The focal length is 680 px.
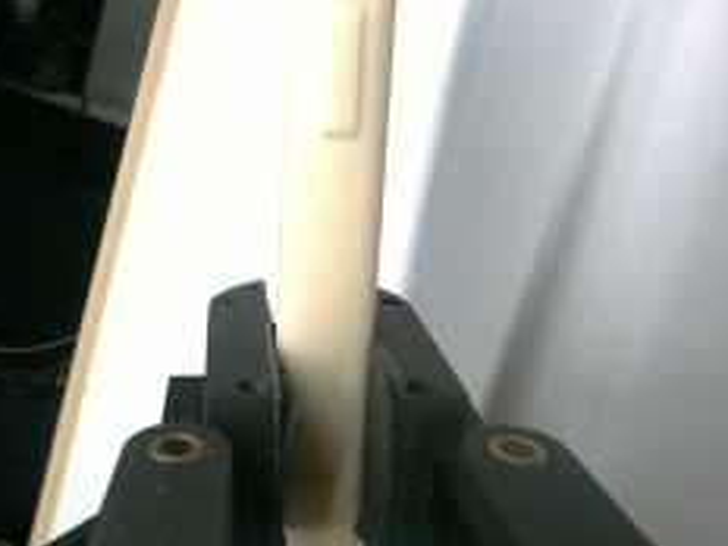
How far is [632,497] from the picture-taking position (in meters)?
0.149

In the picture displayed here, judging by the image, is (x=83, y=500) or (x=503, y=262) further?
(x=83, y=500)

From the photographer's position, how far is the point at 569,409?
0.536ft

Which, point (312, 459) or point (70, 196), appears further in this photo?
point (70, 196)

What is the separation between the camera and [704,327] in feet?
0.482

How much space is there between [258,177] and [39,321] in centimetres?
103.4

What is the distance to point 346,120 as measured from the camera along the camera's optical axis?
0.083m

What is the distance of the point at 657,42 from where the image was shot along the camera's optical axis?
16.7 centimetres

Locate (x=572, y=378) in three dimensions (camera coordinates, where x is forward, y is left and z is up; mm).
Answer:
(165, -46, -24)

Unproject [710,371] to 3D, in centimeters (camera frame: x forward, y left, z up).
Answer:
(14.4, -6.6, -1.9)

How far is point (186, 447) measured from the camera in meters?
0.072

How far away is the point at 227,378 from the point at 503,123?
137 millimetres

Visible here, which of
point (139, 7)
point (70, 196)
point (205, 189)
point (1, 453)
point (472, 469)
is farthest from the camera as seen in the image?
point (139, 7)

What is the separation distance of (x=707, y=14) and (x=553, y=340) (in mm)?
77

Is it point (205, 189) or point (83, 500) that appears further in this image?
point (83, 500)

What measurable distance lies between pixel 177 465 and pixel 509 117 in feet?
0.498

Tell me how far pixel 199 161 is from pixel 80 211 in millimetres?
962

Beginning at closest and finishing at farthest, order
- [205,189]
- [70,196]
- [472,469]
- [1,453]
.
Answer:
[472,469] < [205,189] < [1,453] < [70,196]

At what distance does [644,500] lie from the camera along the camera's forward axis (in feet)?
0.484

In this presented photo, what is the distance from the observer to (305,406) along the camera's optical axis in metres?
0.088

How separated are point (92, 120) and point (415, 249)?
120.0cm

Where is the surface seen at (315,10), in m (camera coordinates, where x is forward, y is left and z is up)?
(0.081, 0.006, 0.031)

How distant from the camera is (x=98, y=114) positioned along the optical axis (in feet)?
4.482
